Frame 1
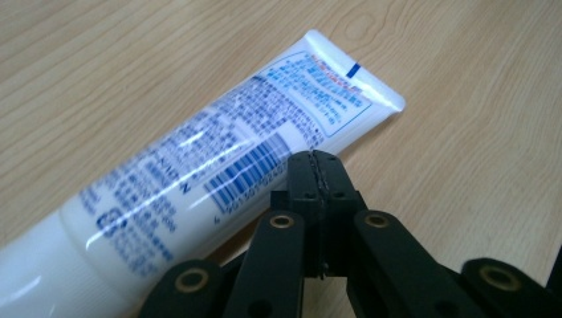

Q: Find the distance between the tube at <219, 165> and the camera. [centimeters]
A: 10.9cm
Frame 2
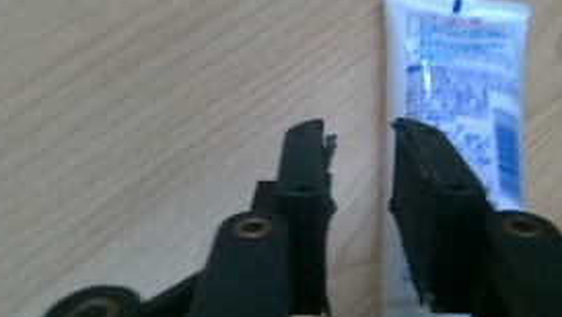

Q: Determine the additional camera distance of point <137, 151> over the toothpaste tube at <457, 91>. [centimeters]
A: 2.5cm
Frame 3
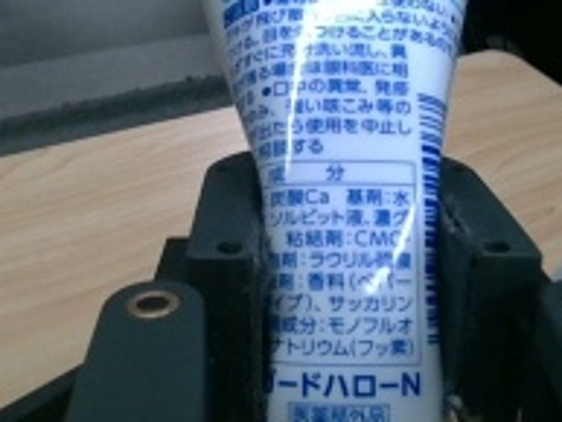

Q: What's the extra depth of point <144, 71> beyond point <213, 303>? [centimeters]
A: 135.7cm
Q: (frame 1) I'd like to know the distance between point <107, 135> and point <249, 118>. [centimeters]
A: 6.5cm
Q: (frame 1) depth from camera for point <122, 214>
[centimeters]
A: 9.9cm
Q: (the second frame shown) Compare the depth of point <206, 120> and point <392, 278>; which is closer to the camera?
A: point <392, 278>
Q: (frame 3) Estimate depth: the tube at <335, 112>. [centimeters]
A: 8.7cm
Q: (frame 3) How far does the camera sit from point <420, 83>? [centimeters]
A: 8.9cm
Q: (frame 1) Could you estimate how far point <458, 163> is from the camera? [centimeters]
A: 13.0cm
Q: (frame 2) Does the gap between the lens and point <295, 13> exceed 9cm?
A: yes
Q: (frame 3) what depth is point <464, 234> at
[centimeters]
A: 8.3cm
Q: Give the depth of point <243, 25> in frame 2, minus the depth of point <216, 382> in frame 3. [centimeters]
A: 10.4cm
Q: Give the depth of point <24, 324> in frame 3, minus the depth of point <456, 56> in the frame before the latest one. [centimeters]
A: 16.0cm
